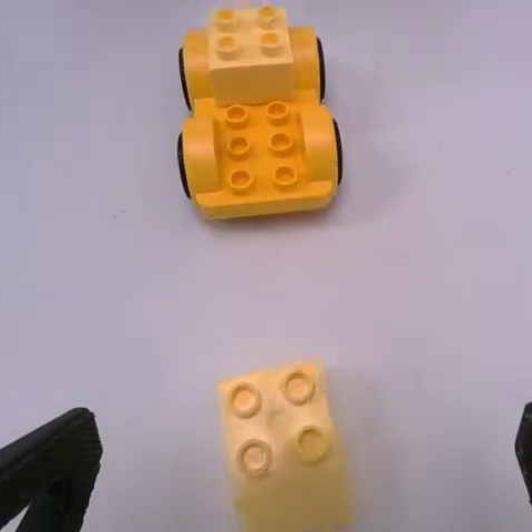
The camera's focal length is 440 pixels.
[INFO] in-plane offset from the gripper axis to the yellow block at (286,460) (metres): left 0.006; down 0.029
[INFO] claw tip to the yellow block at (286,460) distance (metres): 0.033
